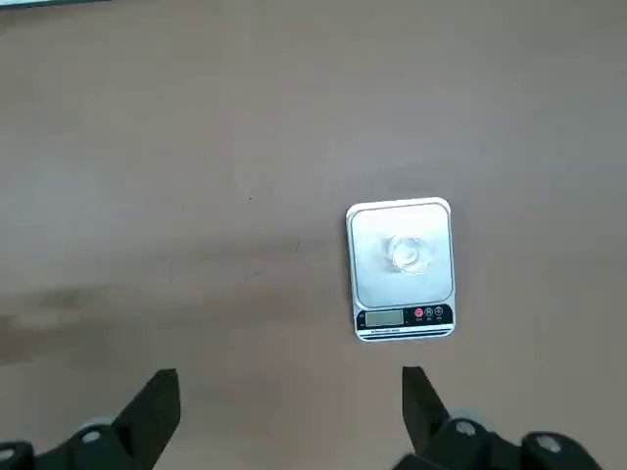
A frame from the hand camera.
measured distance the spot at x=280, y=186 to the white electronic scale seen at x=401, y=268: 21 cm
depth to the white electronic scale seen at x=401, y=268: 53 cm
the spot at x=280, y=186 z-depth: 56 cm
distance the spot at x=399, y=135 to the spot at x=257, y=100: 21 cm
distance between the spot at x=384, y=89 and the spot at x=549, y=190: 28 cm
viewer distance to the spot at x=384, y=89: 54 cm
